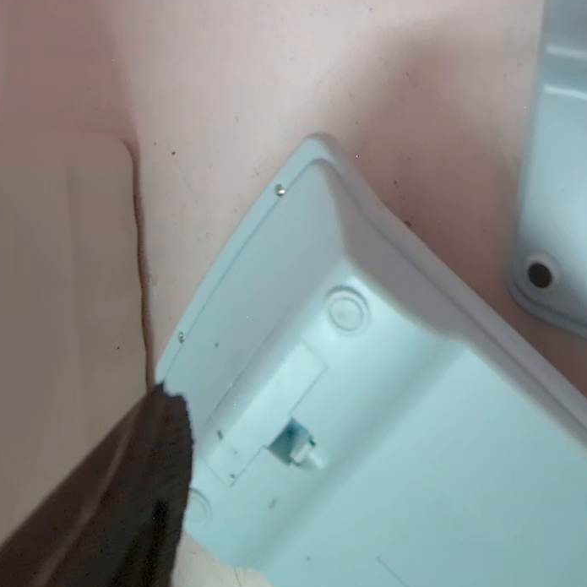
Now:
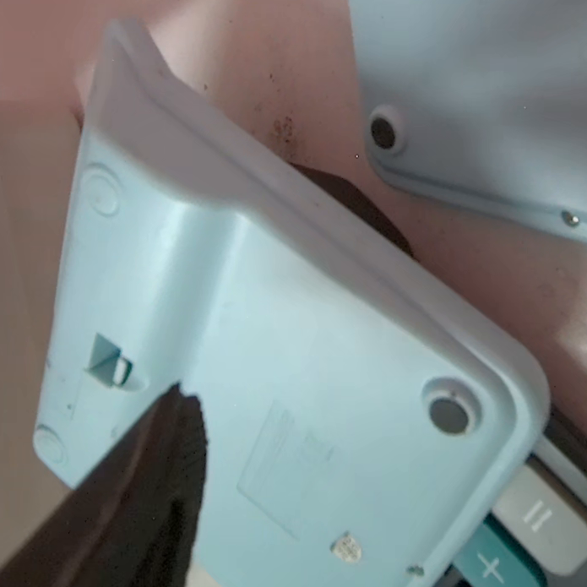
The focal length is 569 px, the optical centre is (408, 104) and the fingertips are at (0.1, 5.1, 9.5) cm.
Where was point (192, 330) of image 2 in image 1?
[384, 426]
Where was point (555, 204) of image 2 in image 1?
out of view
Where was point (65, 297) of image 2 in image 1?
[266, 383]
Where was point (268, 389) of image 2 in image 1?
[438, 483]
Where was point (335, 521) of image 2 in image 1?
out of view
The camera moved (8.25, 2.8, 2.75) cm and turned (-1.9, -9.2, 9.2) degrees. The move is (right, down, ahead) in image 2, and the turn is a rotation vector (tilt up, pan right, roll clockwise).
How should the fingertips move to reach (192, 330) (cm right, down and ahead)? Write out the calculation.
Match in image 1: (384, 426)
Lens distortion: small
Without the rotation = (384, 426) rotated by (1.9, 9.2, -9.2) degrees = (525, 398)
Disparity in x = 525 - 192 = 333 px
Pixels from centre = 525 - 408 = 117 px
Depth = (focal length × move right - pixels from centre × move ahead) / disparity = (569 × 8.25 - 117 × 2.75) / 333 = (4694.25 - 321.75) / 333 = 4372.5 / 333 = 13.1 cm
Right of the camera ≈ -5.0 cm
Down from the camera ≈ 4.8 cm
From the fingertips = (right, down, depth) - fingertips = (-5.0, 4.8, 13.1) - (0.1, 5.1, 9.5) = (-5.1, -0.3, 3.6) cm
Between the fingers? no
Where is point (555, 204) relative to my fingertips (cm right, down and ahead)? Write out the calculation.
Match in image 1: out of view, so can't triangulate
Estimated depth ≈ 11.9 cm
Right of the camera = (x - centre x) × depth / focal length = (555 - 408) × 11.9 / 569 = 3.1 cm
Down from the camera = (y - centre y) × depth / focal length = (204 - 104) × 11.9 / 569 = 2.1 cm
From the fingertips = (right, down, depth) - fingertips = (3.1, 2.1, 11.9) - (0.1, 5.1, 9.5) = (3.0, -3.0, 2.4) cm
Between the fingers? no
